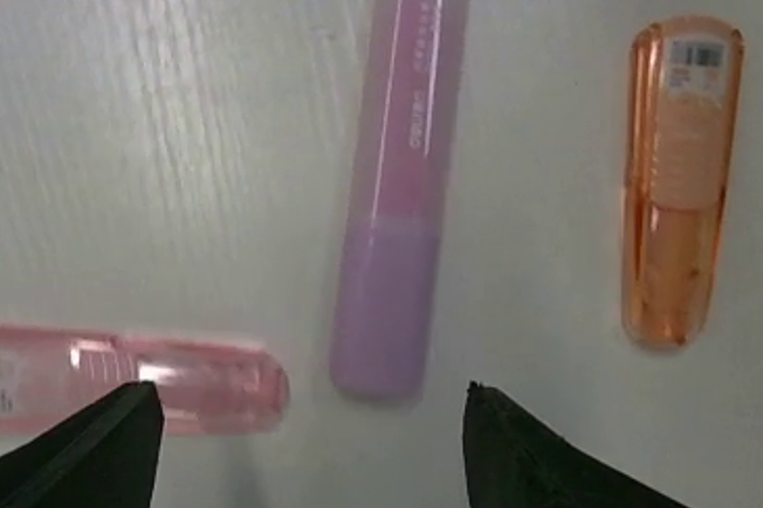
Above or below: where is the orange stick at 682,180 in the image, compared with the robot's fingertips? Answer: above
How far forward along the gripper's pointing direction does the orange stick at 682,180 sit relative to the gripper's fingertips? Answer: 7.5 centimetres
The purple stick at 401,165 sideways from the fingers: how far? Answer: right 2.2 centimetres
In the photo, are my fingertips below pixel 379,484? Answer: no
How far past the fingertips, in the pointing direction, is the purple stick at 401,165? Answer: 7.7 centimetres
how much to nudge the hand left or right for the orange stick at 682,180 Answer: right 9.4 centimetres
